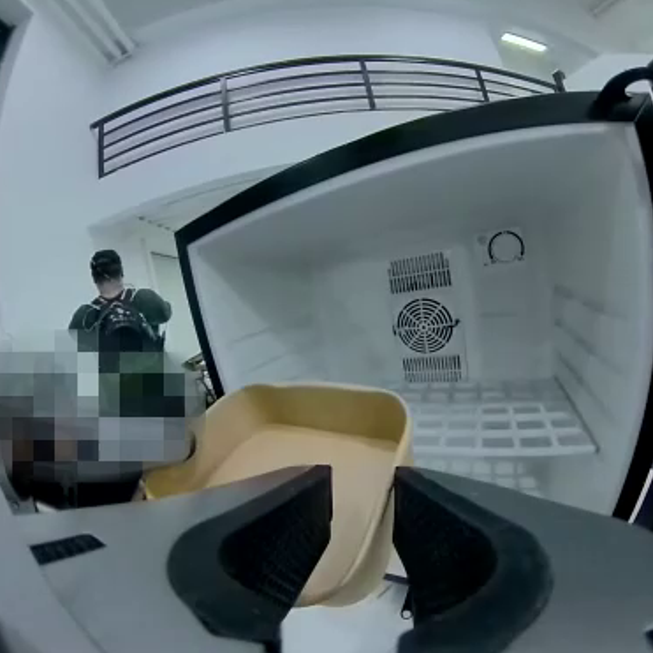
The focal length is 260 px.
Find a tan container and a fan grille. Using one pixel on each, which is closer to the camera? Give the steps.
Tan container: pixel (261, 430), depth ≈ 20.8 cm
Fan grille: pixel (425, 326), depth ≈ 37.3 cm
Compare the depths: 20.8 < 37.3
Answer: tan container
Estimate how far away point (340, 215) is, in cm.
23.2
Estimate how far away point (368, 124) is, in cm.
224.6
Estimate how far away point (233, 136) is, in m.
2.081
